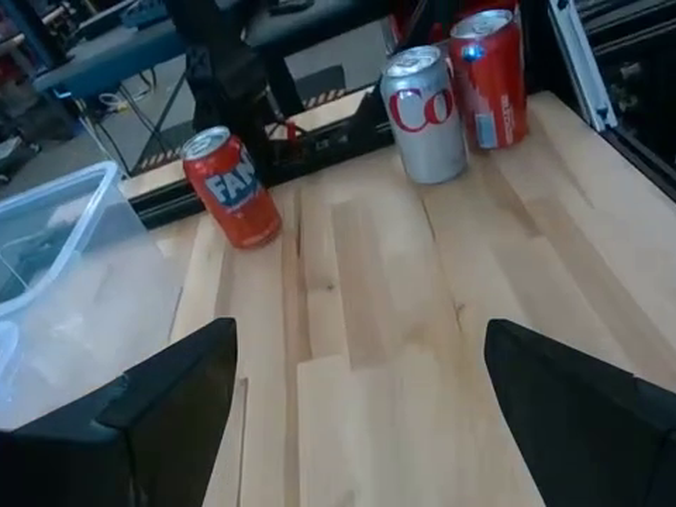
**Question:** nearer the camera? pixel (656, 245) or pixel (380, 106)
**Answer:** pixel (656, 245)

**Question:** What's the straight distance from pixel (380, 106) over to pixel (614, 214)? A rough figure will do. Say it as you would aloud.
**Answer:** twenty-eight centimetres

**Question:** Check: pixel (355, 444) nearer than 10 centimetres to camera? Reply YES or NO.
**Answer:** NO

**Question:** Give me the range from the camera to pixel (351, 189). A rough figure will do. Say it as you would aloud.
**Answer:** fifty-two centimetres

**Question:** Find the depth of pixel (614, 214). A rough figure will do. Say it as you would aloud.
**Answer:** thirty-seven centimetres

**Question:** Distance from pixel (656, 245) to pixel (207, 175)? A rough figure will do. Say it as you would aloud.
**Answer:** thirty-eight centimetres

